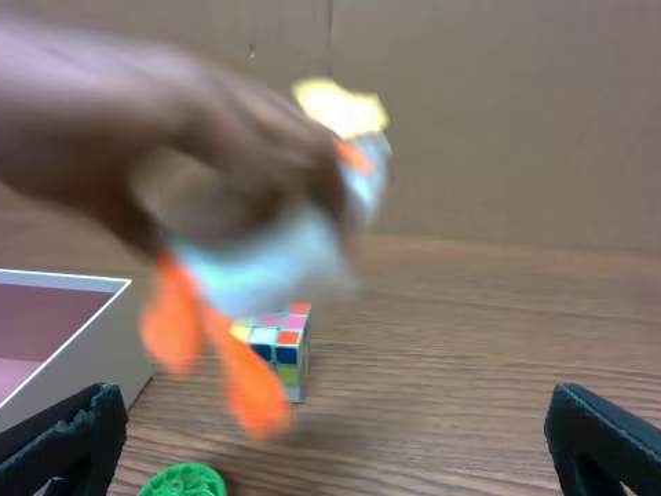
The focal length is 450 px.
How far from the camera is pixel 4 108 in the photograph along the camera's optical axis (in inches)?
4.82

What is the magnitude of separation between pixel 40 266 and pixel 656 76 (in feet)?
2.514

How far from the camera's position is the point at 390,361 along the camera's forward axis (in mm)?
391

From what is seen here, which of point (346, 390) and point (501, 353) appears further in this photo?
point (501, 353)

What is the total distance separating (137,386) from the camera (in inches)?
13.81

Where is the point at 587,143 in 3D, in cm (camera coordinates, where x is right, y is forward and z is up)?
(31.7, 54.7, 12.8)

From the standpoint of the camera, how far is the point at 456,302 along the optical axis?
1.570 ft

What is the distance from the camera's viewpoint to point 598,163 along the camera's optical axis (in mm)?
555

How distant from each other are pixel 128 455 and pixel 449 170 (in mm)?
474

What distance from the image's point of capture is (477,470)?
0.963 ft

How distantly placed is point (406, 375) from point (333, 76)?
37.3cm

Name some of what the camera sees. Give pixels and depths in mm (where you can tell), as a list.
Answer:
- green disc (182, 482)
- colour cube (276, 345): 330 mm

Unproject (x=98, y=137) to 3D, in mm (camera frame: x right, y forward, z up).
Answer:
(-70, 134, 33)

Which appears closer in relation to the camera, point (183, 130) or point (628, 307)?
point (183, 130)

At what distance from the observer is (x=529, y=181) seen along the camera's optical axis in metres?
0.576

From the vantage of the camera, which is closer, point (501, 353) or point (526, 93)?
point (501, 353)

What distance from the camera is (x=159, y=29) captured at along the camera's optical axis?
56.5 cm

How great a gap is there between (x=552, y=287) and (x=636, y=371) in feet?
0.466
